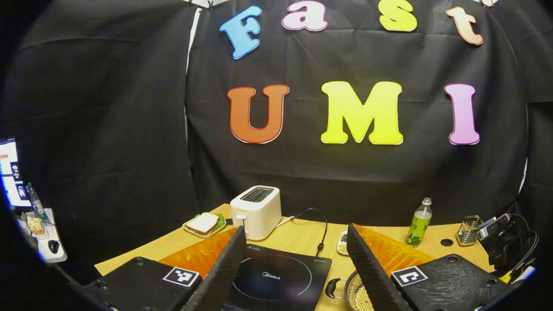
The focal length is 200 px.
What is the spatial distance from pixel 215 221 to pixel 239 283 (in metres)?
0.353

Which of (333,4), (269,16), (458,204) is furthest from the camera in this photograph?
(269,16)

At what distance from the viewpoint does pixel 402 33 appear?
585mm

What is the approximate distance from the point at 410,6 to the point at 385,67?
1.463 ft

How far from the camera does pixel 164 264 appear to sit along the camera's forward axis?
0.079 m

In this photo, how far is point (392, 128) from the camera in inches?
27.40

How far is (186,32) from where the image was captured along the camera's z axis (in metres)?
0.874

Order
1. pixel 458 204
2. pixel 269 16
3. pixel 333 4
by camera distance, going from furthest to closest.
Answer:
pixel 269 16
pixel 333 4
pixel 458 204

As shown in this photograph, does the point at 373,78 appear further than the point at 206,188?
No

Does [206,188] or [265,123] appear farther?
[206,188]

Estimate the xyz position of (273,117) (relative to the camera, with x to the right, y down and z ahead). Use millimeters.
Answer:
(-16, -190, 874)

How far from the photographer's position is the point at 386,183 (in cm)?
71.4

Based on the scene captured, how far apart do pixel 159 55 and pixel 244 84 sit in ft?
1.729

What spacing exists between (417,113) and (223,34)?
1095 millimetres

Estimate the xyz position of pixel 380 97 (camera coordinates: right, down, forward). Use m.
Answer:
(0.420, -0.268, 0.699)

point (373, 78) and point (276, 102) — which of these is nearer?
point (373, 78)

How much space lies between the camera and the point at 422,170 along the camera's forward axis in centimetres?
64.8

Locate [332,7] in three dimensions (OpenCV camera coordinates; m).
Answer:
(0.238, -0.796, 0.673)

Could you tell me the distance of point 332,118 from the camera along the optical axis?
2.582ft

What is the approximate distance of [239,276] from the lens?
40.0 cm

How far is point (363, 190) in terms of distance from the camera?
753 mm

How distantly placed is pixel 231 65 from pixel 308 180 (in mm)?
756

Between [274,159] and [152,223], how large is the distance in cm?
74.8
